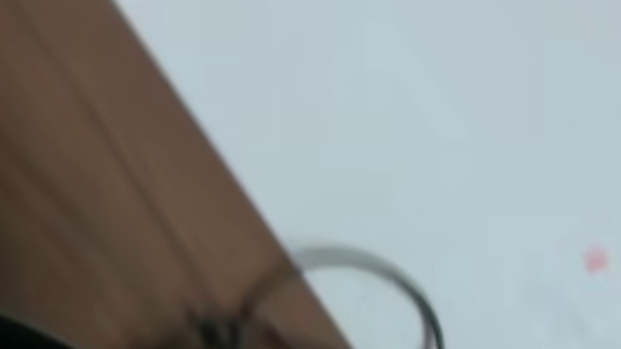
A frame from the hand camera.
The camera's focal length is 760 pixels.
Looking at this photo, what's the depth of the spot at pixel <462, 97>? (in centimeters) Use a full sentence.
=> The spot at pixel <462, 97> is at a depth of 41.5 cm.
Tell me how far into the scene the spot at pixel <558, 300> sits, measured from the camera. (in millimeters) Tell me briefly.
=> The depth of the spot at pixel <558, 300> is 431 mm.
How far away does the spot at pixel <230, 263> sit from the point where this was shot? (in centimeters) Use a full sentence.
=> The spot at pixel <230, 263> is at a depth of 45.6 cm.
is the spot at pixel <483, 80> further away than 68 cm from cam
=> No
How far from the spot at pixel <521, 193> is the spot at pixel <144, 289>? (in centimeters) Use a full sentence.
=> The actual distance between the spot at pixel <144, 289> and the spot at pixel <521, 193> is close to 20.9 cm.
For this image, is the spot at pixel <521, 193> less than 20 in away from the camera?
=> Yes
